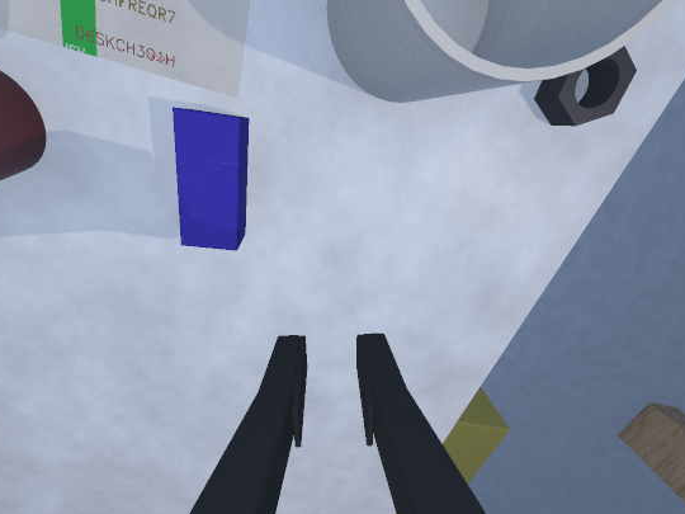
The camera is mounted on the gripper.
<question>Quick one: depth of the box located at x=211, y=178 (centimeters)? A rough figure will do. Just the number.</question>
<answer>16</answer>
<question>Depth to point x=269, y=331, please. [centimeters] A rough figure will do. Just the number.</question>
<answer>25</answer>
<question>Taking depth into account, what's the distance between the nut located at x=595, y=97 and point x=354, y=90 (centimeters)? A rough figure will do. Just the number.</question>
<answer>15</answer>
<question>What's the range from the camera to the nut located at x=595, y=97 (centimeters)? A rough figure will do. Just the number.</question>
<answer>20</answer>
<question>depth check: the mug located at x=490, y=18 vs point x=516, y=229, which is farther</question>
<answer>point x=516, y=229</answer>
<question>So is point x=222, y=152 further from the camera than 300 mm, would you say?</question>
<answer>No.</answer>
